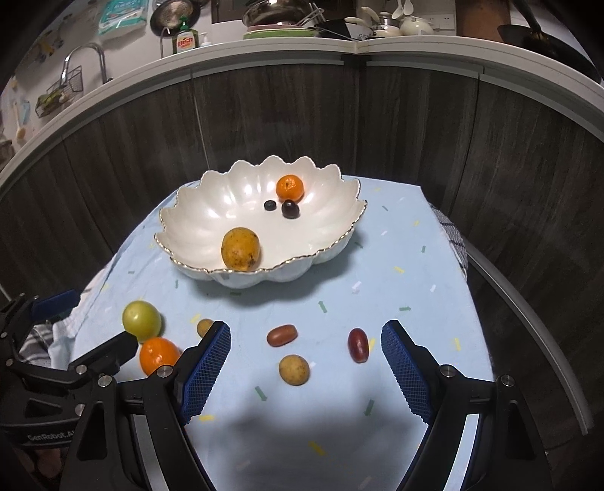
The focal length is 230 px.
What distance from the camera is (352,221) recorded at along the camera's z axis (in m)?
0.273

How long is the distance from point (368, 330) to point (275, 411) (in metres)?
0.119

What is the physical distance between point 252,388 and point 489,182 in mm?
453

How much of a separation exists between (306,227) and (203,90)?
0.434 meters

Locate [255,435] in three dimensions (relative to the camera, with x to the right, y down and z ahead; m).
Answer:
(-0.042, 0.145, 0.150)

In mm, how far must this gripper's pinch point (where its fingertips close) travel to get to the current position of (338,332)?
105

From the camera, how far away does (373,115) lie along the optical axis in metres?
0.523

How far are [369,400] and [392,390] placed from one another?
2.3 cm

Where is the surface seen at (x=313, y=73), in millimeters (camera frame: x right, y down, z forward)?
(20, -485, 463)

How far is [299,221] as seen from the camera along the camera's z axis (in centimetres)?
35.1

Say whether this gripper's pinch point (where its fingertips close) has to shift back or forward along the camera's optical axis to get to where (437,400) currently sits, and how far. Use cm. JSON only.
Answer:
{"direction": "back", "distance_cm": 7.0}

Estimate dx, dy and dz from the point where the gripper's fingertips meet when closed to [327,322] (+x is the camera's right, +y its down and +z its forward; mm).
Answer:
(21, 27, 103)

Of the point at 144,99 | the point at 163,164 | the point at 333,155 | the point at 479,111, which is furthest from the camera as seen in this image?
the point at 333,155

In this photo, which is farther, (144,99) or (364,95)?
(364,95)

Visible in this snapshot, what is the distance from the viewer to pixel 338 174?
1.128ft

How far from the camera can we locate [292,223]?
1.144 ft

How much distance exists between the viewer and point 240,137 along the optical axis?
52.3cm

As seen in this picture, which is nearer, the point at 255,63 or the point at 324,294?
the point at 324,294

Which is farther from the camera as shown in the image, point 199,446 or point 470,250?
point 470,250

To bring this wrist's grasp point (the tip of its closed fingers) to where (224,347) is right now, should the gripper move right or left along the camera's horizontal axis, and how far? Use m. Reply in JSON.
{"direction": "left", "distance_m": 0.041}

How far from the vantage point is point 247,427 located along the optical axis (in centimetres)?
15.5

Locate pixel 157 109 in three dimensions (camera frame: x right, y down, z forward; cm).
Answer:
(-35.3, -36.0, 38.3)

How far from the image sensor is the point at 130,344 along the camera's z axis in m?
0.106

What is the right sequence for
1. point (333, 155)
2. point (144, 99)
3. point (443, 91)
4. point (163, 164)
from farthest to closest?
point (333, 155), point (163, 164), point (144, 99), point (443, 91)

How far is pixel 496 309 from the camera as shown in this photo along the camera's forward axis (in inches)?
13.17

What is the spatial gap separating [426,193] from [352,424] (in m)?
0.474

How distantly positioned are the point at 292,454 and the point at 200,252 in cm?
26.8
